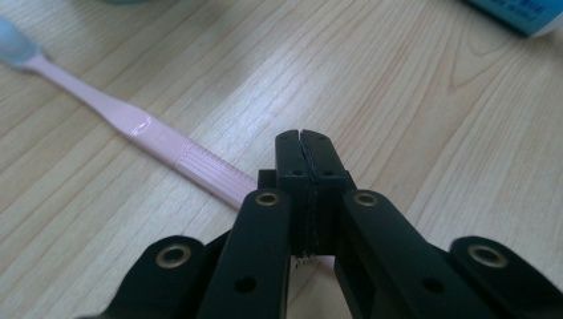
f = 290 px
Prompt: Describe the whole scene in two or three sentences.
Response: A pink toothbrush lies diagonally on a light wood-grain surface. A black gripper reaches in from the bottom of the view, over the handle. Parts of other objects show at the top left and top right edges.

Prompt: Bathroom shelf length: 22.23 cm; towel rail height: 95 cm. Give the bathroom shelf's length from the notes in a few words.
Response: 22.23 cm

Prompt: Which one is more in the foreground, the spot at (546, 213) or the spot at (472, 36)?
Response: the spot at (546, 213)

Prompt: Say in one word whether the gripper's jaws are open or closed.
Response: Closed

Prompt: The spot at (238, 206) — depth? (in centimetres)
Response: 11.1 cm

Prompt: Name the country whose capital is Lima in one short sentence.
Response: Lima is the capital of Peru.

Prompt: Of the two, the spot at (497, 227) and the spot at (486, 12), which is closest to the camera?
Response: the spot at (497, 227)

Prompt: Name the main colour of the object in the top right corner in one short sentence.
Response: The object in the top right corner is mainly blue.

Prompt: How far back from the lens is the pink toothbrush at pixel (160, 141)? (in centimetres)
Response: 11.5 cm

